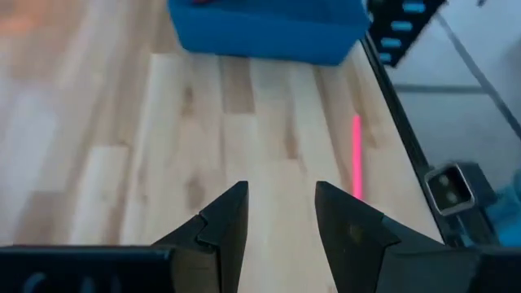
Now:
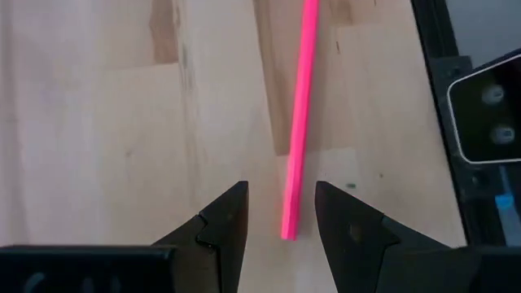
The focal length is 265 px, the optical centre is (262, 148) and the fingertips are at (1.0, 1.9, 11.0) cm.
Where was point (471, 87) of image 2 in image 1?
[435, 176]
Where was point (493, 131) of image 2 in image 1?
[447, 194]
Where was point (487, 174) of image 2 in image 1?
[453, 223]
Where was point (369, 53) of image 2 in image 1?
[386, 162]
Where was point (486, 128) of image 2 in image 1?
[445, 194]
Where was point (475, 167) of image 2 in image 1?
[444, 213]
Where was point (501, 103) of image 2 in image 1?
[448, 183]
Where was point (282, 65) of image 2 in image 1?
[346, 165]
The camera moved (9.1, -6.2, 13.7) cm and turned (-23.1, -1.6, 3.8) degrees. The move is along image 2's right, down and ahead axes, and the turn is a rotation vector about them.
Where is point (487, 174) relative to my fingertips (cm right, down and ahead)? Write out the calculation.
Match in image 1: (453, 223)
Lens distortion: small
Corrected for the turn = (453, 223) rotated by (23.1, 1.6, -3.8) degrees = (461, 102)
Parallax in y = 102 - 174 = -72 px
Pixels from centre = 102 - 148 = -46 px
Depth = (focal length * move down - pixels from centre * move ahead) / parallax = (265 * (-6.2) - (-46) * 13.7) / (-72) = (-1643 - (-630.2)) / (-72) = -1012.8 / (-72) = 14.1 cm
Right of the camera ≈ 12.2 cm
Down from the camera ≈ 1.4 cm
Offset = (right, down, depth) - fingertips = (12.2, 1.4, 14.1) - (1.0, 1.9, 11.0) = (11.2, -0.5, 3.1) cm
Between the fingers? no
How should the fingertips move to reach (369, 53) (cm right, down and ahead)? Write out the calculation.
Match in image 1: (386, 162)
Lens distortion: small
Corrected for the turn = (386, 162) rotated by (23.1, 1.6, -3.8) degrees = (401, 41)
Parallax in x = 401 - 369 = 32 px
Pixels from centre = 401 - 262 = 139 px
Depth = (focal length * move right - pixels from centre * move ahead) / parallax = (265 * 9.1 - 139 * 13.7) / 32 = (2411.5 - 1904.3) / 32 = 507.2 / 32 = 15.8 cm
Right of the camera = (x - centre x) * depth / focal length = (369 - 262) * 15.8 / 265 = 6.4 cm
Down from the camera = (y - centre y) * depth / focal length = (53 - 148) * 15.8 / 265 = -5.7 cm
Offset = (right, down, depth) - fingertips = (6.4, -5.7, 15.8) - (1.0, 1.9, 11.0) = (5.4, -7.6, 4.8) cm
Between the fingers? no
